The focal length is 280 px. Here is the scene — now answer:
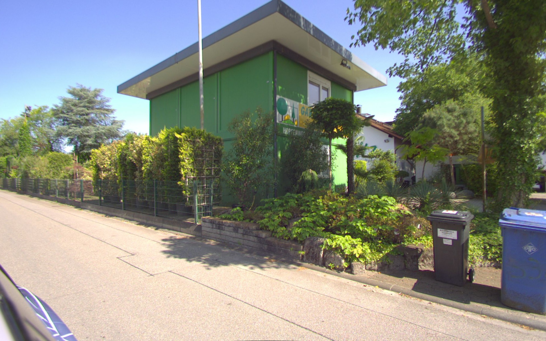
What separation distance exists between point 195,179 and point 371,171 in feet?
28.8

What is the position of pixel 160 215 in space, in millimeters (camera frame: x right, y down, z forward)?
(-3326, 1376, 8729)

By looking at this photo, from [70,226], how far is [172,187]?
361 centimetres

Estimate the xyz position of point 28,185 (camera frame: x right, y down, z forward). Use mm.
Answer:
(-19995, 1325, 23561)

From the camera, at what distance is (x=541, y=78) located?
5.35 m

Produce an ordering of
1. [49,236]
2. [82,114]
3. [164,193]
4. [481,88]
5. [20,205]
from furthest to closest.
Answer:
[82,114] → [20,205] → [164,193] → [49,236] → [481,88]

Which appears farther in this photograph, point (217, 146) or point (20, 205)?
point (20, 205)

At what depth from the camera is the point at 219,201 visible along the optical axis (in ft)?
27.2

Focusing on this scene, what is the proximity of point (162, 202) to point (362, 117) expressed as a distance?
799cm

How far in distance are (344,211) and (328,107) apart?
515cm

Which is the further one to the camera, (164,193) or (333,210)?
(164,193)

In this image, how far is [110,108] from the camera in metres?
54.9

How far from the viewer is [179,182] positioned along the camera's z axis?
27.7 feet

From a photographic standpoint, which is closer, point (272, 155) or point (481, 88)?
point (481, 88)

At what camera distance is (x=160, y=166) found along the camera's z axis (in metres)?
8.87

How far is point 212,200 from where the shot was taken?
756 centimetres

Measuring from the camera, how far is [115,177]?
11143 mm

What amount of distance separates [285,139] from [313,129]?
112 centimetres

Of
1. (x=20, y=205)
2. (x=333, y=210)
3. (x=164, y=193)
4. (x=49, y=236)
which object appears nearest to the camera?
(x=333, y=210)

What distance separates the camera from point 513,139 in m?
5.73

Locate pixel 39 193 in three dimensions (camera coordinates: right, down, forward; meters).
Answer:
(-16.54, 1.68, 20.49)

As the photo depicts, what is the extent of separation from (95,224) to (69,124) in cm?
5178

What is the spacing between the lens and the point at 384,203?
18.3ft
